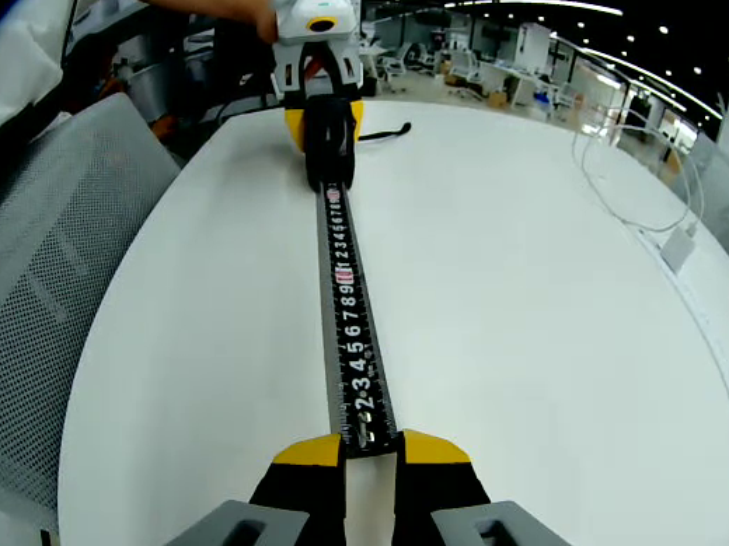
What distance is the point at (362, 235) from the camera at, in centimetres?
Roughly 23.0cm.
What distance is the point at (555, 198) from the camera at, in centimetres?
Roughly 29.8cm.
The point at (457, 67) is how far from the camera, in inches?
Roughly 148.2in.
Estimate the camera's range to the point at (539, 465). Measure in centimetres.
Roughly 11.1cm.
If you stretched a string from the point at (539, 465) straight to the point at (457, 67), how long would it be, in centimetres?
Roughly 518.8cm.
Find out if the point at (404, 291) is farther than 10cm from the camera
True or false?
True.
